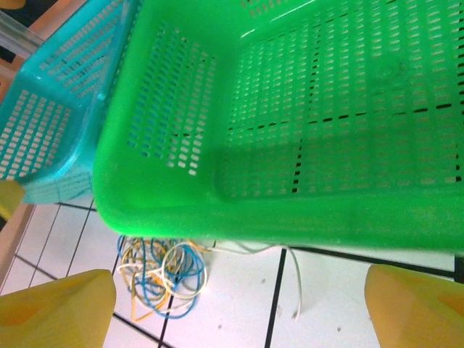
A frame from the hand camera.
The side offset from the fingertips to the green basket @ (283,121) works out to 0.04 m right.
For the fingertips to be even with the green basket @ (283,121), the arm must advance 0.17 m.
